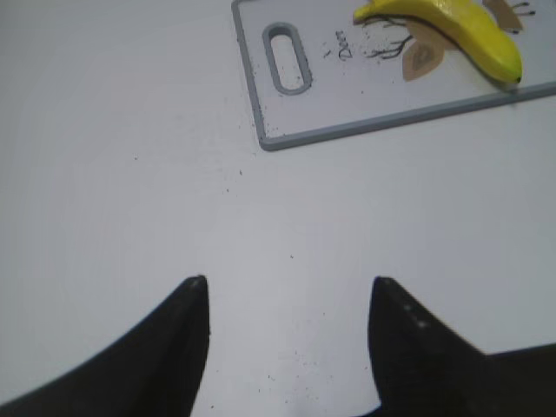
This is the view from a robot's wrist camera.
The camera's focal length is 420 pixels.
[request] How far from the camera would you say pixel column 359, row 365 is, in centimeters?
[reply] around 31 cm
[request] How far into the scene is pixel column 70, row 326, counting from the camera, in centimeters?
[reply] around 34 cm
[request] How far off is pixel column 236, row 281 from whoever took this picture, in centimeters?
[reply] around 35 cm
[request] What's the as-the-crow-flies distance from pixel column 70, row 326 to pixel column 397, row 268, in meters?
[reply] around 0.27 m
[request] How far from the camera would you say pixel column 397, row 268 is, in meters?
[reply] around 0.35 m
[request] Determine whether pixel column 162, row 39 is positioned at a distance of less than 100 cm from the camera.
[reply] yes
